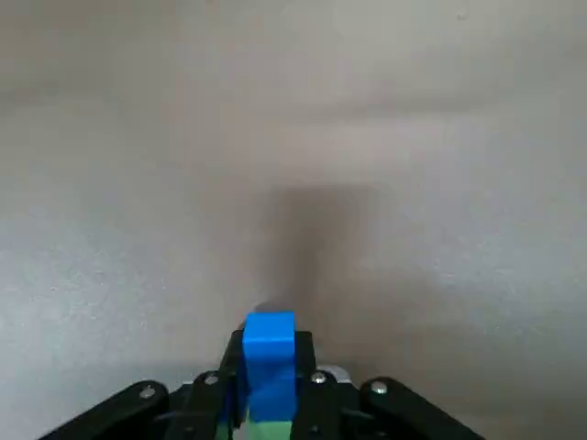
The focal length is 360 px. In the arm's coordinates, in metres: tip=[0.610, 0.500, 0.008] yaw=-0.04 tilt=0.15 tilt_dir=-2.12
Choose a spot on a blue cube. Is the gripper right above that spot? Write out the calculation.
Blue cube: at (271, 361)
Spot straight below the gripper: (275, 345)
Offset right in the image ≈ 0.003 m
Offset up in the image ≈ 0.011 m (as if seen from straight overhead; perspective puts the point's pixel below the landing spot)
Image right, in the arm's axes = (cos(yaw), sin(yaw)) = (cos(-0.04), sin(-0.04)) = (0.999, -0.040)
Image up, in the arm's axes = (-sin(yaw), cos(yaw)) = (0.040, 0.999)
Move = offset right · image right + offset up · image up = 0.003 · (0.999, -0.040) + 0.011 · (0.040, 0.999) = (0.003, 0.011) m
New position = tip + move = (0.610, 0.500) + (0.003, 0.011) = (0.613, 0.511) m
Length of the move = √(0.003² + 0.011²) = 0.011 m
Lined up (within 0.02 m)? 0.011 < 0.02, so yes
